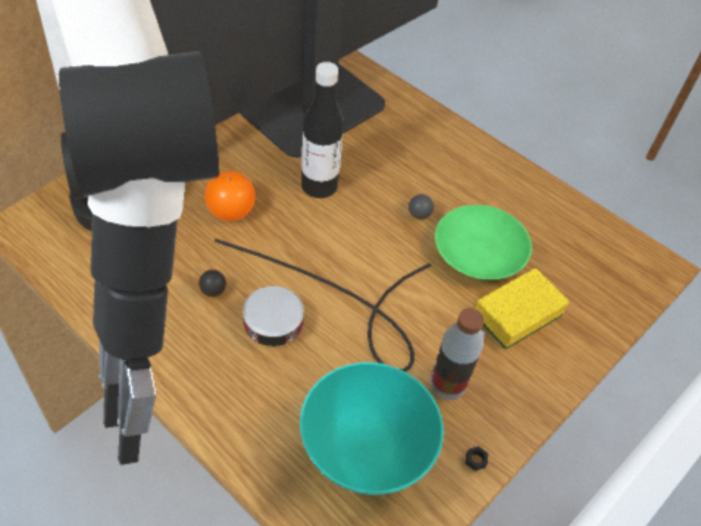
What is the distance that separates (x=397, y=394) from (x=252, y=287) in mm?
276

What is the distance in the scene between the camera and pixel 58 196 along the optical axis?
1.247 metres

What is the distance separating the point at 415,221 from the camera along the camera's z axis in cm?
127.0

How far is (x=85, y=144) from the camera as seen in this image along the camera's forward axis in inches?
22.34

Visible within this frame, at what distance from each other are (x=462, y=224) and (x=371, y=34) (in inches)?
15.06

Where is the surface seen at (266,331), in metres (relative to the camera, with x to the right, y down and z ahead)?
(-0.114, 0.093, 1.082)

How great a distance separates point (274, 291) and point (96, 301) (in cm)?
45.5

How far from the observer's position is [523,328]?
3.668 ft

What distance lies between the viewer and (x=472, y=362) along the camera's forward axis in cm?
100.7

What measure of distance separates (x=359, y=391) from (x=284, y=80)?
1.784 feet

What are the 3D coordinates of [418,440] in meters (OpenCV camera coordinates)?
(0.085, 0.224, 1.016)

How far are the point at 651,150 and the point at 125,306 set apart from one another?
7.624 feet

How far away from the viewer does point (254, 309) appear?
110.2 centimetres

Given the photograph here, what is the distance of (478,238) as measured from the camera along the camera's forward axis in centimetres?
125.2

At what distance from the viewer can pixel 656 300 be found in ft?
3.969

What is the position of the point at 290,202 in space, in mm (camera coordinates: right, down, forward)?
(-96, -97, 1275)

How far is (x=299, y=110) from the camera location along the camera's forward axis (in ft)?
4.566
